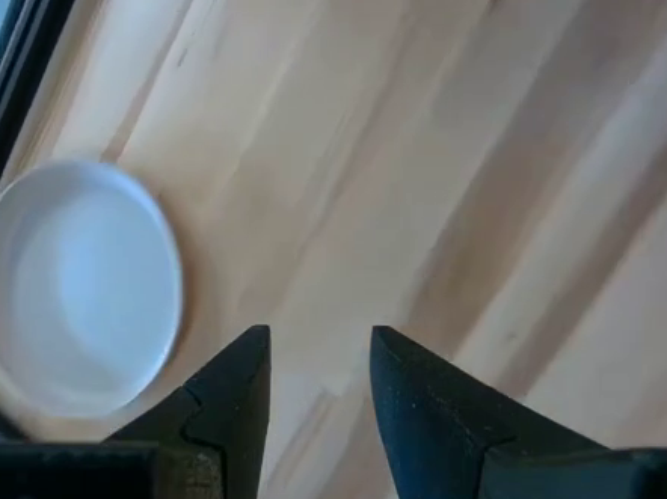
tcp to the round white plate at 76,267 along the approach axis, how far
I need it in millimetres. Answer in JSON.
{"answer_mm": 249}

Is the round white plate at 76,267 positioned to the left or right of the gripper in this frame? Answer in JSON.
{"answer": "left"}

